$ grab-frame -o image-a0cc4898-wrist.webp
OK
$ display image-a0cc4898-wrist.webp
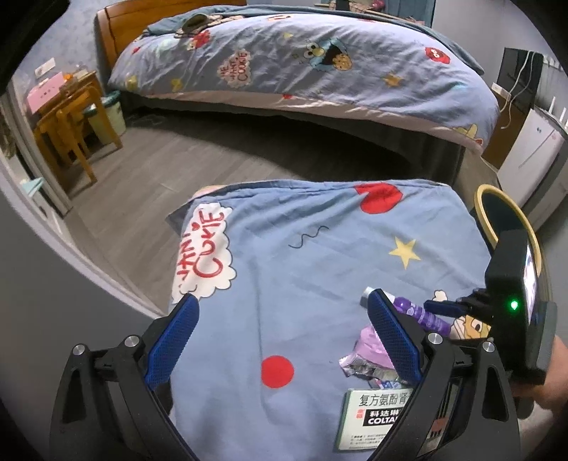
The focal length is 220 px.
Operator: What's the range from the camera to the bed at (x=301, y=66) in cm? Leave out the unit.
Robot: 51.2
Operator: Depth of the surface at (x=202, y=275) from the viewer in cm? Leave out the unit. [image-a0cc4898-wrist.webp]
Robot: 24.7
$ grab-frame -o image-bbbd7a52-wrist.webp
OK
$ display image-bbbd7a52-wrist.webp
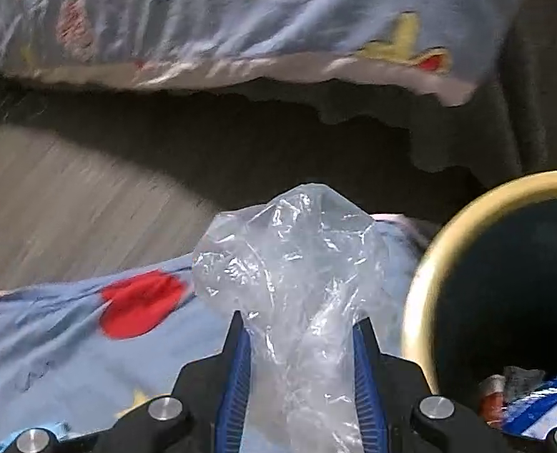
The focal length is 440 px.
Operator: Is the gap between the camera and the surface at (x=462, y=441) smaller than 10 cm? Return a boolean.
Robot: true
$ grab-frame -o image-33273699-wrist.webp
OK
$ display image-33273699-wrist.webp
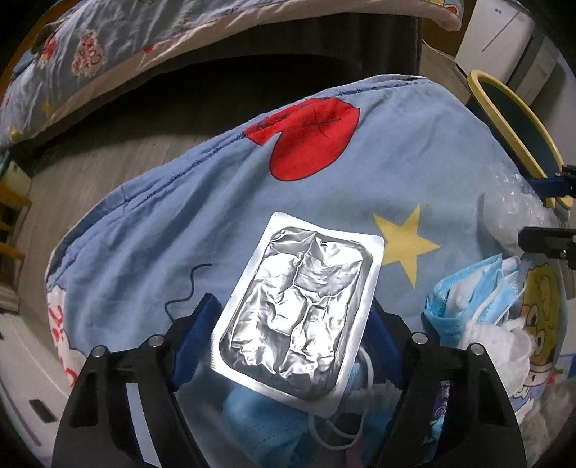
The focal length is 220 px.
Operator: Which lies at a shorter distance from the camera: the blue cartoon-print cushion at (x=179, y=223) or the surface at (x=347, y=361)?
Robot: surface at (x=347, y=361)
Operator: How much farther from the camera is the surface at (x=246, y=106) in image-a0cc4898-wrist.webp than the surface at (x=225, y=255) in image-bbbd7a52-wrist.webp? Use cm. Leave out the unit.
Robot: 56.0
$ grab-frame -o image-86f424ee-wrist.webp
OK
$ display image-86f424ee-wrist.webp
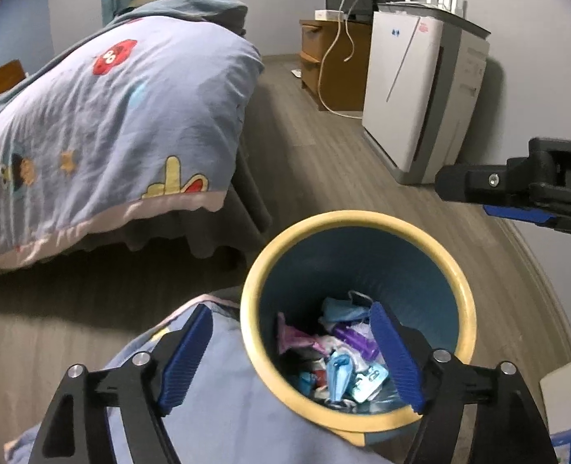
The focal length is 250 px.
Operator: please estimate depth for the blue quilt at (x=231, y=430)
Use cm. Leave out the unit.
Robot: 18.0
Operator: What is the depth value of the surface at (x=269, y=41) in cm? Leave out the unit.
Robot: 215.4
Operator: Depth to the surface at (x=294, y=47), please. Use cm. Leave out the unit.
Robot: 222.5
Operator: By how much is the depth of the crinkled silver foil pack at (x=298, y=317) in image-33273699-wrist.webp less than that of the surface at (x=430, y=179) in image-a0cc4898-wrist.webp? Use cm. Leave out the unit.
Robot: 45.1
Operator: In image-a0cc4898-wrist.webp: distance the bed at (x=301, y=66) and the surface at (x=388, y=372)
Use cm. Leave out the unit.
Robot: 73.2
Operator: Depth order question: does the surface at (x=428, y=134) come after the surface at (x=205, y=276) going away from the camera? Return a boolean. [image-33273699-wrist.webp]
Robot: true
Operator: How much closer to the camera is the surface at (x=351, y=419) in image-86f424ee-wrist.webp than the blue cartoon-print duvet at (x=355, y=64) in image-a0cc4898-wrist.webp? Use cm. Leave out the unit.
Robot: 27.6
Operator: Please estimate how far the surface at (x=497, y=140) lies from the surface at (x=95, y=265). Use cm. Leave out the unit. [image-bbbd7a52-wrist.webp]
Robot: 70.4
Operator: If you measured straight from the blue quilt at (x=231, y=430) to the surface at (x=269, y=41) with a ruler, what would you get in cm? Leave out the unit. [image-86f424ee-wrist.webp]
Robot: 297.3
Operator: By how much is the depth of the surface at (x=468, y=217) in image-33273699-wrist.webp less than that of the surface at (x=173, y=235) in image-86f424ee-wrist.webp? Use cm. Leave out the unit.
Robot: 32.4
